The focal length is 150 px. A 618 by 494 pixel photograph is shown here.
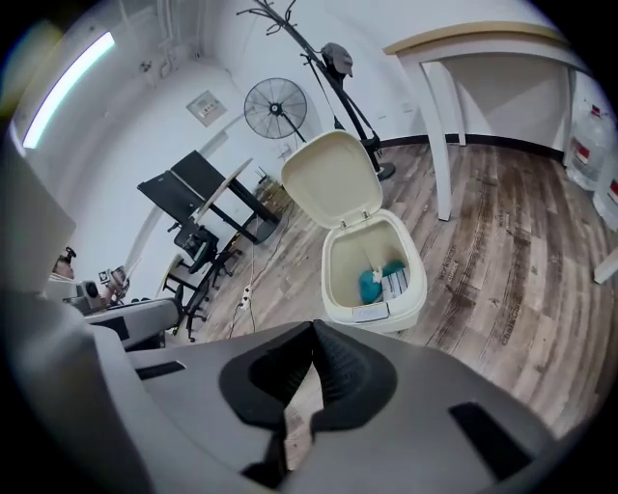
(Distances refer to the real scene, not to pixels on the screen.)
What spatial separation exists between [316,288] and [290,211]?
1.295 meters

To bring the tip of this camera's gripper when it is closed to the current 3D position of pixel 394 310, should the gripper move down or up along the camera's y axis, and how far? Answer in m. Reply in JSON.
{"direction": "down", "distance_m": 0.056}

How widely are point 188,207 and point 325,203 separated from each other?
1335mm

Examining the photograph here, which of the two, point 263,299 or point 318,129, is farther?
point 318,129

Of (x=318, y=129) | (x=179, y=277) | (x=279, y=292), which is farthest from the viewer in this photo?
(x=179, y=277)

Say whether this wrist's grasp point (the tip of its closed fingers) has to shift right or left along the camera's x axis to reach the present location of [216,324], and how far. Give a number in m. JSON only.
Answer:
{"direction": "left", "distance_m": 1.088}

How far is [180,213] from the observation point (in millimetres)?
965

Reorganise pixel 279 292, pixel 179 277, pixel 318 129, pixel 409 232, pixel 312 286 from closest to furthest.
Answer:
pixel 409 232 < pixel 312 286 < pixel 279 292 < pixel 318 129 < pixel 179 277

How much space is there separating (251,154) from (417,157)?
2.673 m

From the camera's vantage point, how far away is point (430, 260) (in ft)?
1.968

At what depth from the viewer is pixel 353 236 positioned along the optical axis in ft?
1.483

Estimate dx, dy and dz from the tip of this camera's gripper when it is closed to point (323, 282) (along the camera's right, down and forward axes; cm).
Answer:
(4.1, 3.1, 25.8)

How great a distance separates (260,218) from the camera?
2.564 m

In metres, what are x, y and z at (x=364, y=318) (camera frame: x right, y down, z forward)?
(0.104, 0.132, 0.253)

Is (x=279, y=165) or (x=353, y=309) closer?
(x=353, y=309)

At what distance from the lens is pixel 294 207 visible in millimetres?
1905

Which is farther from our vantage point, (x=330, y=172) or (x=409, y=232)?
(x=409, y=232)

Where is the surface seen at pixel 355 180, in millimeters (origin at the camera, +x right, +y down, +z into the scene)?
(107, -158, 314)

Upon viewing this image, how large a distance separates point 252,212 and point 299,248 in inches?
79.95

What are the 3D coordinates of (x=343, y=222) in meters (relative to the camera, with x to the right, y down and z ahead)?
(0.099, -0.078, 0.420)

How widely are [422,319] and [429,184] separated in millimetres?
903

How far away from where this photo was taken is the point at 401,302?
0.754 ft

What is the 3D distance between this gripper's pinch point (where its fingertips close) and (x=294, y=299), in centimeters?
93.6

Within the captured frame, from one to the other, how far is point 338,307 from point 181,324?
142.97 inches

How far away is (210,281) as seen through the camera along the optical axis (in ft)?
8.139

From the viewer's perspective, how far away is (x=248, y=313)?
122.5 cm

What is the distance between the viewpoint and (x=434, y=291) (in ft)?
1.712
